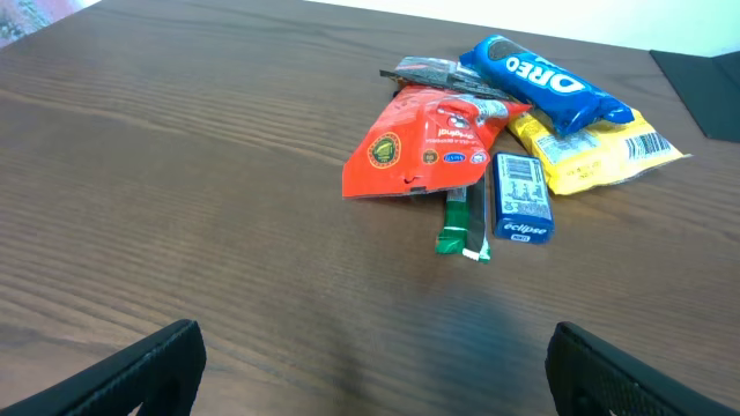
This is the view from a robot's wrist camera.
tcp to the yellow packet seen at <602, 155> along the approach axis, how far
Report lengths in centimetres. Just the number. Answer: 21.6
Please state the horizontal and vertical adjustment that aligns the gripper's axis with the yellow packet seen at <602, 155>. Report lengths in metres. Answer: right by 0.183, down by 0.020
